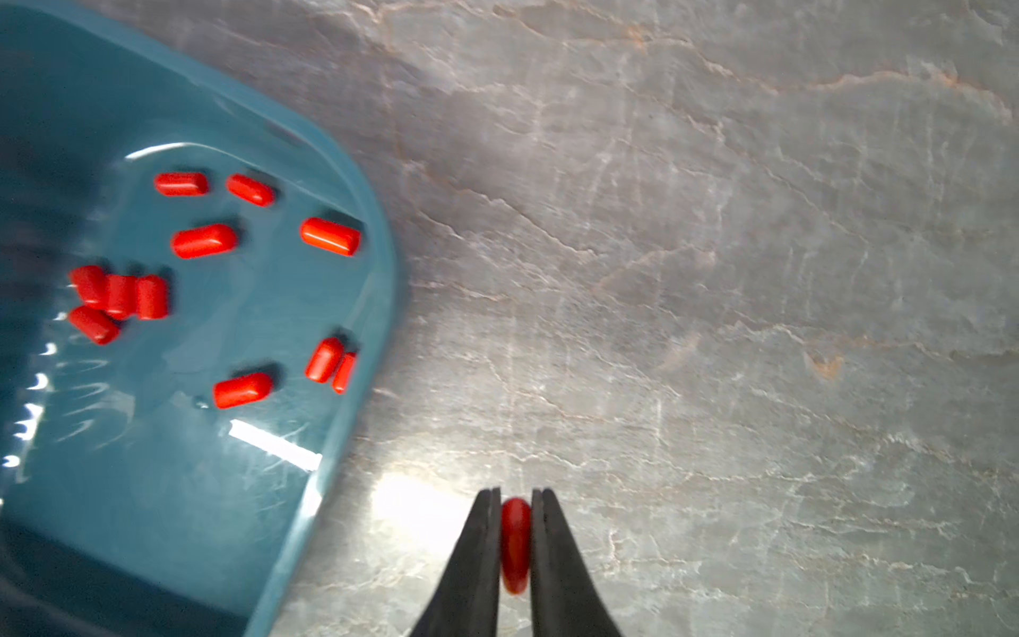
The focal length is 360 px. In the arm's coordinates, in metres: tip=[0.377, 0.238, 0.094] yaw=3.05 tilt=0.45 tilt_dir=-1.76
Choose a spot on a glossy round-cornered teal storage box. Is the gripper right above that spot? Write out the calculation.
Glossy round-cornered teal storage box: pixel (165, 497)
Spot straight below the gripper: (512, 515)
Error right in the image: about -0.160 m
Error up in the image: about -0.033 m, ignoring height (the point only appears above the landing spot because of the viewpoint)
Image right, in the arm's axes = (cos(yaw), sin(yaw)) = (cos(3.05), sin(3.05)) = (-0.996, 0.091)
Image up, in the arm's axes = (-sin(yaw), cos(yaw)) = (-0.091, -0.996)
Move = error right * image right + error up * image up = -0.160 * (-0.996, 0.091) + (-0.033) * (-0.091, -0.996) = (0.162, 0.018) m
Target = tip + move = (0.377, 0.238) + (0.162, 0.018) = (0.539, 0.256) m
Distance to move = sqrt(0.162^2 + 0.018^2) = 0.163 m
Lined up (within 0.02 m)? 0.163 >= 0.02, so no
